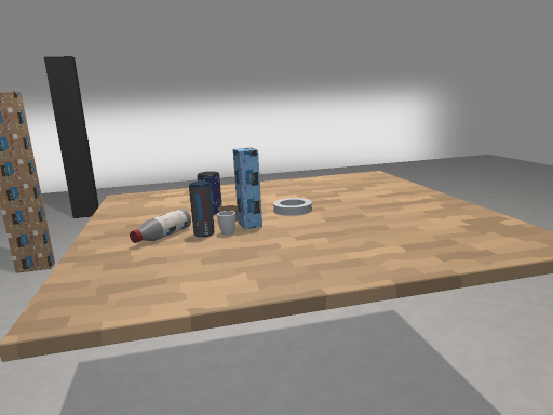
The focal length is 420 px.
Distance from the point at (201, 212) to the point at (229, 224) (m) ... 0.08 m
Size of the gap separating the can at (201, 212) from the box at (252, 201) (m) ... 0.08 m
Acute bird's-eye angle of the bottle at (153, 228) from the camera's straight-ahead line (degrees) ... 32 deg
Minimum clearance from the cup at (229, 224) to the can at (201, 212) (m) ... 0.01 m
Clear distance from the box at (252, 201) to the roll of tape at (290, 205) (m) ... 0.08 m
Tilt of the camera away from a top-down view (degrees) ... 75 deg
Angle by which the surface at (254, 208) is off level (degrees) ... 90 deg
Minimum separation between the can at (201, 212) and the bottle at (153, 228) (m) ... 0.03 m
